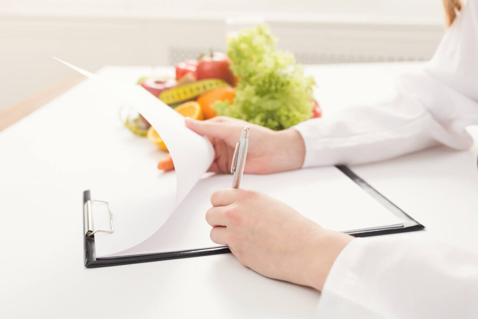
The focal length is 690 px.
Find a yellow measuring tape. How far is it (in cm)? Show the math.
Pixel: (190, 91)
Opposite edges: (159, 99), (224, 81)
Span in pixels = sqrt((224 - 159)**2 + (99 - 81)**2) = 67 px
Physical span ~ 9.7 cm
Depth = focal length * physical span / span in pixels = 690 * 9.7 / 67 = 99.9 cm
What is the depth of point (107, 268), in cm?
62.3
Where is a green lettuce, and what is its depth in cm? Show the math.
Pixel: (266, 82)
Opposite edges: (240, 33), (289, 126)
Span in pixels = sqrt((289 - 240)**2 + (126 - 33)**2) = 105 px
Physical span ~ 13.8 cm
Depth = focal length * physical span / span in pixels = 690 * 13.8 / 105 = 90.7 cm
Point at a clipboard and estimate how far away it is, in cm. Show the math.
Pixel: (224, 248)
Opposite edges: (85, 244), (418, 222)
Span in pixels = sqrt((418 - 85)**2 + (244 - 222)**2) = 334 px
Physical span ~ 32.0 cm
Depth = focal length * physical span / span in pixels = 690 * 32.0 / 334 = 66.1 cm
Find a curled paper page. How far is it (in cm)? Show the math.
Pixel: (181, 154)
Opposite edges: (141, 241), (159, 101)
Span in pixels = sqrt((159 - 141)**2 + (241 - 101)**2) = 141 px
Physical span ~ 14.3 cm
Depth = focal length * physical span / span in pixels = 690 * 14.3 / 141 = 70.0 cm
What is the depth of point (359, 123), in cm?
87.0
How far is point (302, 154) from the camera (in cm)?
82.7
